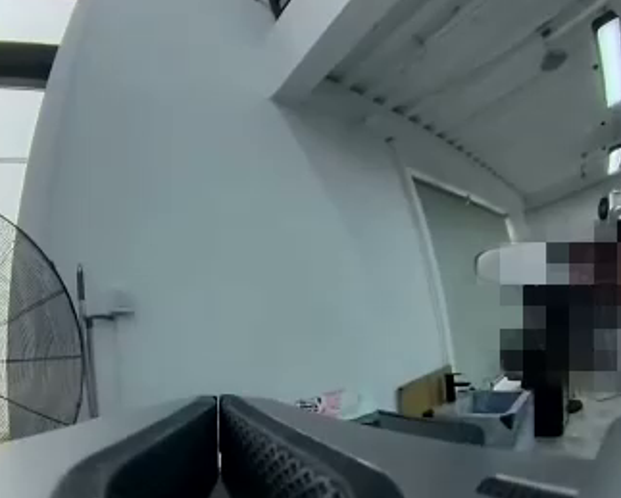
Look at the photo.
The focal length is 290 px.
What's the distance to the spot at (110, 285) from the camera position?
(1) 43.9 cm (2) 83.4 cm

2

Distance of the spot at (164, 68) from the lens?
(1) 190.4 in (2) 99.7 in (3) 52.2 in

3

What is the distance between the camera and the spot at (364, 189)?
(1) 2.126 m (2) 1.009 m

1

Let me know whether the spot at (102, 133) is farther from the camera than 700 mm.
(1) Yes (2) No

1

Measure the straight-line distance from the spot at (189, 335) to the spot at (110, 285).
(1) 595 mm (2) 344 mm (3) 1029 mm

2

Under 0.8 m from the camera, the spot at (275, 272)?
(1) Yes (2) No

2

